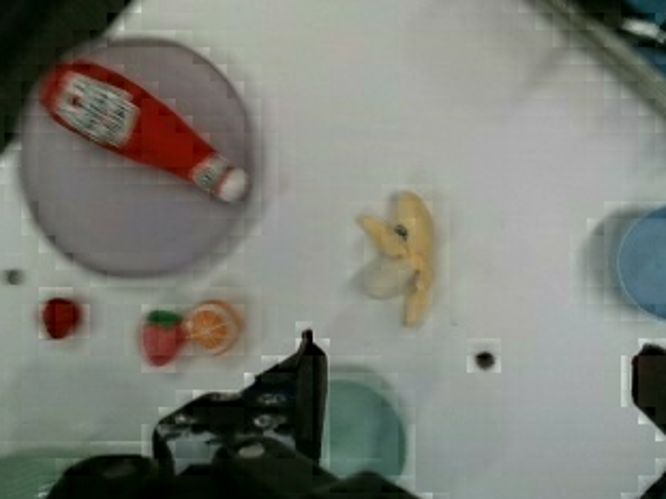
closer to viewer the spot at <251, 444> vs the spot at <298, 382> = The spot at <251, 444>.
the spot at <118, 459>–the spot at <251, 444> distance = 0.8 inches.
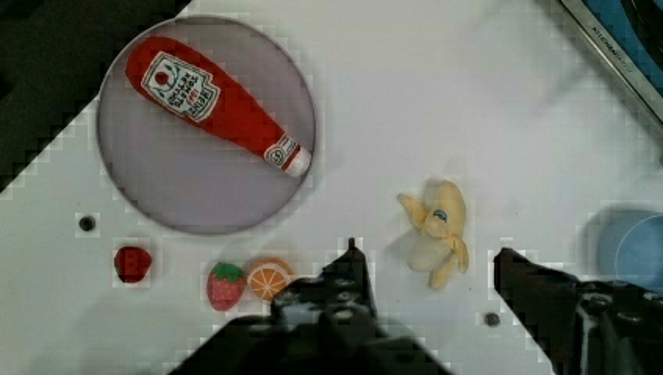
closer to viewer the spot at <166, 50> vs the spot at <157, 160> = The spot at <166, 50>.
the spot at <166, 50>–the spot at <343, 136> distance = 8.6 inches.
